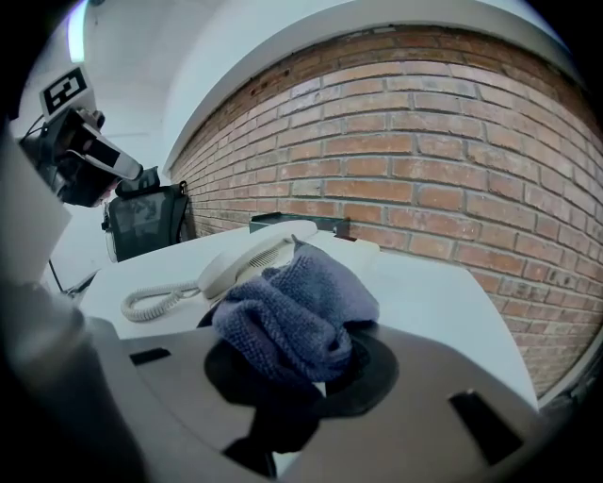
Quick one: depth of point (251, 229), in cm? 37.7
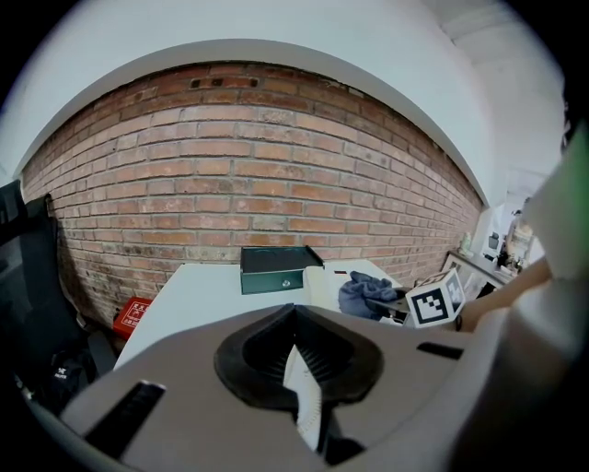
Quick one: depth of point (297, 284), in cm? 39.8
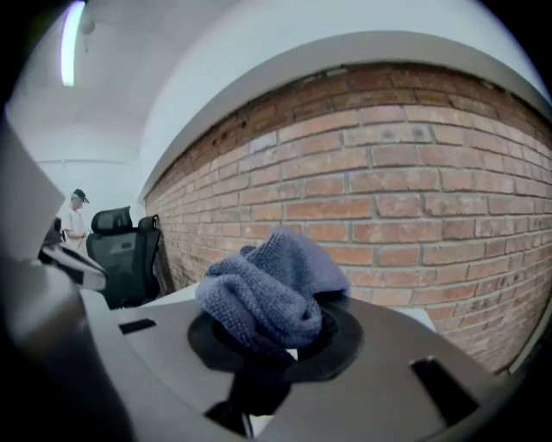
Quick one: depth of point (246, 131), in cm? 43.5
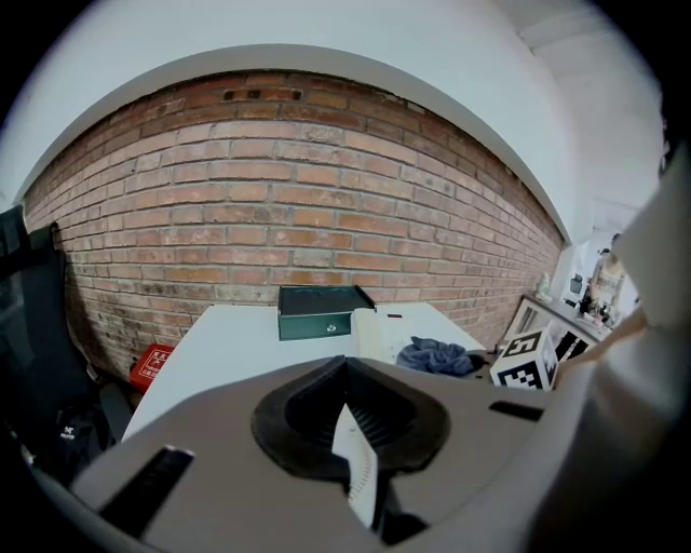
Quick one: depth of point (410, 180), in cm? 45.6
